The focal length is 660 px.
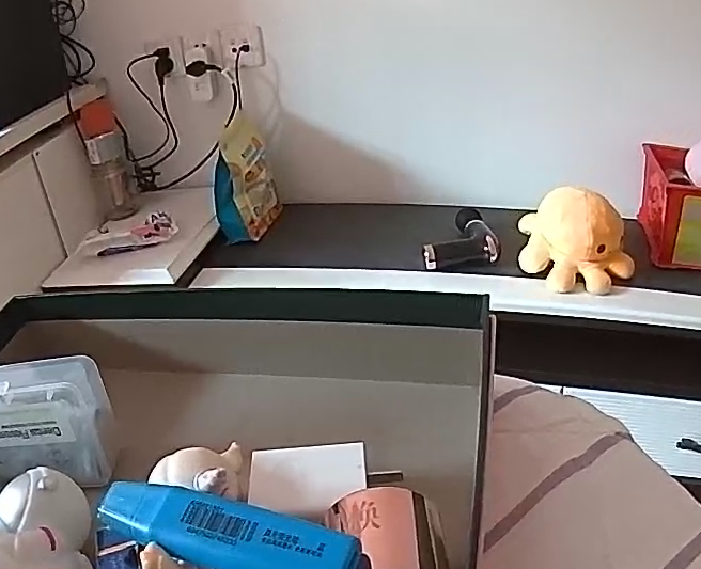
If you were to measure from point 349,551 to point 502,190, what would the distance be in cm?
117.8

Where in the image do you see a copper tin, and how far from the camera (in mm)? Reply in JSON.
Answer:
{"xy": [394, 565], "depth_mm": 195}

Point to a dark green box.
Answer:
[474, 458]

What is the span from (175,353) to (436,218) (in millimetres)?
956

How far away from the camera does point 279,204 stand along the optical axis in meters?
1.392

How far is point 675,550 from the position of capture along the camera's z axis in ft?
0.768

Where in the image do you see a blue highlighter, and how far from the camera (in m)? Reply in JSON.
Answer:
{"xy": [234, 538], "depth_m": 0.201}

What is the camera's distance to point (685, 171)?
109.1 centimetres

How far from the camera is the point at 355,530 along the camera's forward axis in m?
0.211

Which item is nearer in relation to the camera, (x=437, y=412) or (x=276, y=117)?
(x=437, y=412)

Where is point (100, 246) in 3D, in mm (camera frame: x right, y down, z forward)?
(-477, -90, 1217)

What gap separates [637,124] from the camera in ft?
3.811

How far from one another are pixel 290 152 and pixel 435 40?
379mm

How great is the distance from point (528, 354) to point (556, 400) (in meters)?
0.738

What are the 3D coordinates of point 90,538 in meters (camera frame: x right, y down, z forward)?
(-0.118, 0.110, 0.264)

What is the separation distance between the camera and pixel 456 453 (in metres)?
0.296

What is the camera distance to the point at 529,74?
1.169 metres

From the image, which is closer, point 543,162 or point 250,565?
point 250,565

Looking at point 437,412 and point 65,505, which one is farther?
point 437,412

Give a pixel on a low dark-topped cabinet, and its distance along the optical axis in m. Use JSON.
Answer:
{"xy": [661, 293], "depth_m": 0.993}

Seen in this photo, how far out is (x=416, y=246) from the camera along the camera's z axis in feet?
3.846
